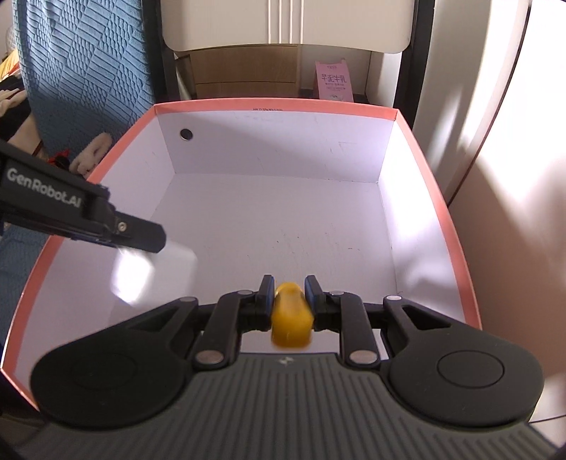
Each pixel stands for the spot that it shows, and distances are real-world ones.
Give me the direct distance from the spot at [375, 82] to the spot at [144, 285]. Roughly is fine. 1228 mm
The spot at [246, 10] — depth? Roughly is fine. 223 mm
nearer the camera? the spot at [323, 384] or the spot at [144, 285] The spot at [323, 384]
